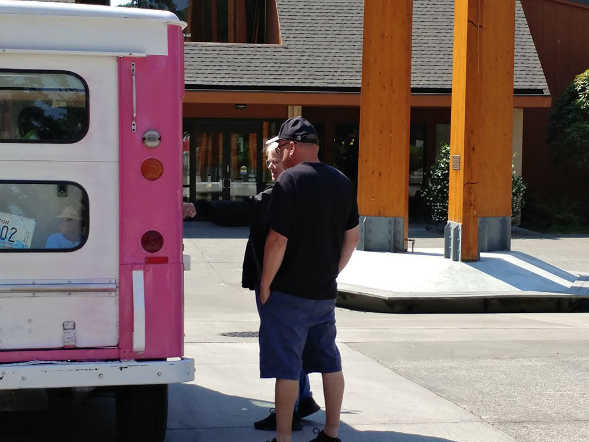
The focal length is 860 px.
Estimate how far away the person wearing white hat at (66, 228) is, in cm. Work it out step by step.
Edge pixels: (67, 206), (67, 249)
Real size ≈ 22.2 cm
Apparent size = 249 − 206 = 43 px
Depth = focal length × real size ÷ apparent size = 860 × 22.2 ÷ 43 = 444.0 cm
